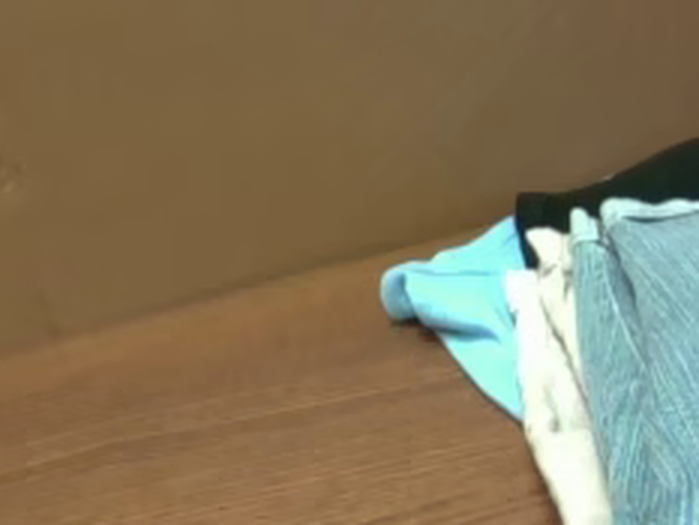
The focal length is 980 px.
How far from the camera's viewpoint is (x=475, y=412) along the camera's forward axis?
0.457m

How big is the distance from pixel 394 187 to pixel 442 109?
0.054 meters

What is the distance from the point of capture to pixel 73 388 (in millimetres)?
556

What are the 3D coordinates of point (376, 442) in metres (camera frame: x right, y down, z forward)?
(0.011, 0.081, 0.448)

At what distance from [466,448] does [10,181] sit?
12.65 inches

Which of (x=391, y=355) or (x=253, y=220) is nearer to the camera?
(x=391, y=355)

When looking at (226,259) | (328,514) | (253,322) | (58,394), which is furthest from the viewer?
(226,259)

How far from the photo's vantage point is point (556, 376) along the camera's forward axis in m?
0.431

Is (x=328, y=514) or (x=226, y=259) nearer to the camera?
(x=328, y=514)

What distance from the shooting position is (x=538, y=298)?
48.9 cm

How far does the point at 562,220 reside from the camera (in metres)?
0.564

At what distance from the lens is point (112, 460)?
0.475m

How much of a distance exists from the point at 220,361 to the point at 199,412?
0.050 metres

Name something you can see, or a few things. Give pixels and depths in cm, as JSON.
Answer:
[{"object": "sky-blue garment", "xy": [460, 304], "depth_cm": 51.3}]

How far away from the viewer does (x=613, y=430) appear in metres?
0.350

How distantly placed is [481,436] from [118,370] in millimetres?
229

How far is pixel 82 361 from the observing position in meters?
0.585

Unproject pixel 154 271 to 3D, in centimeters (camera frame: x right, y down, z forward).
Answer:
(-12.6, 0.5, 62.3)
